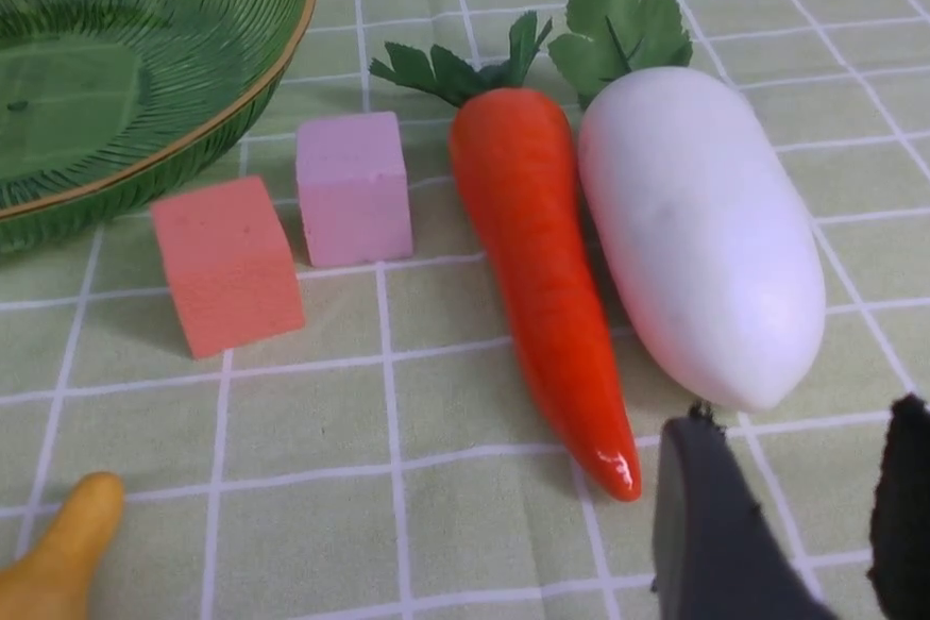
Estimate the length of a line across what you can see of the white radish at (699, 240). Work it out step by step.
Real size ≈ 6.0 cm
Opposite edges: (610, 270), (803, 206)
Apparent size = √((803 - 610)² + (270 - 206)²) = 203 px
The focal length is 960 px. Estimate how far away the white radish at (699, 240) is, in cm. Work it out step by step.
Depth = focal length · real size / apparent size = 960 · 6.0 / 203 = 28.4 cm
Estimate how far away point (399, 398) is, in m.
0.296
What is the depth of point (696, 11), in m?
0.457
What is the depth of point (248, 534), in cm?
26.5
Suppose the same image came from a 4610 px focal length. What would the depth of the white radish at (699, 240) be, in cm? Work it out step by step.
Depth = focal length · real size / apparent size = 4610 · 6.0 / 203 = 136.3 cm
